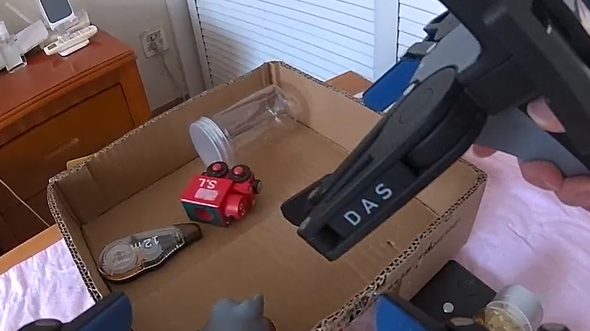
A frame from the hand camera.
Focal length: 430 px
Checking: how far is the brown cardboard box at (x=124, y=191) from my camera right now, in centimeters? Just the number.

38.2

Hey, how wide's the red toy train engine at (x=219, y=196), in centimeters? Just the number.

6.3

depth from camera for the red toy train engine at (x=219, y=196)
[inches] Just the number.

13.1

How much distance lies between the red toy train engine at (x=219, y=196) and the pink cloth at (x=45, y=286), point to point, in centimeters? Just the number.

17.7

